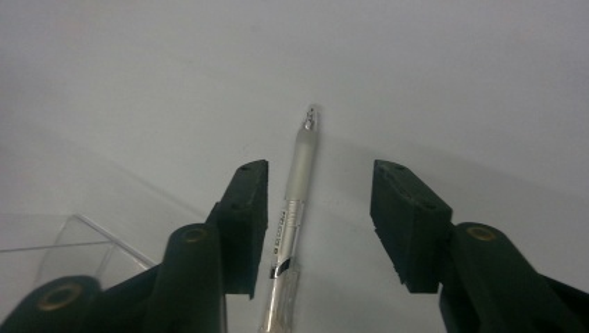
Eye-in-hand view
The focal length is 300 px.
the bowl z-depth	not in view
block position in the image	no block in this image
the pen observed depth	15.5 cm
